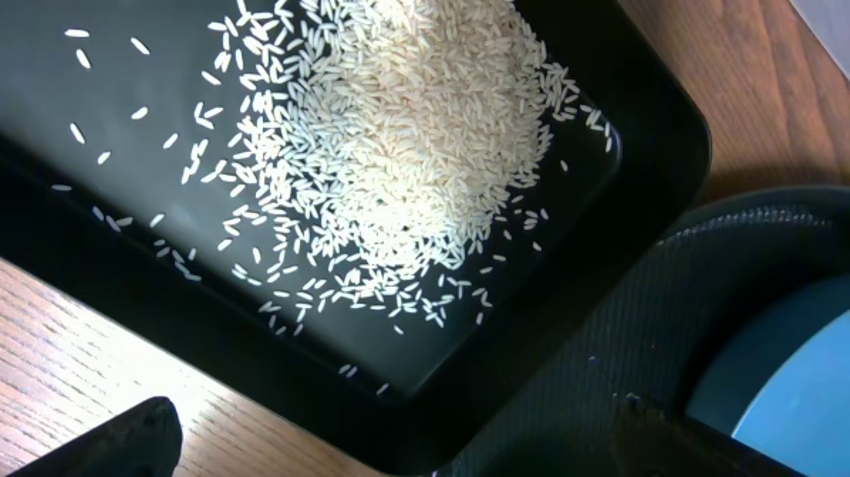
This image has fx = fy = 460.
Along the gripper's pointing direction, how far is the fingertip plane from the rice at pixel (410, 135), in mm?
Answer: 120
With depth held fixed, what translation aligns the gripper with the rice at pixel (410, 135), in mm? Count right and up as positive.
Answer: +5, +34
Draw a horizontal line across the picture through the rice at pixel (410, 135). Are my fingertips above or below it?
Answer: below
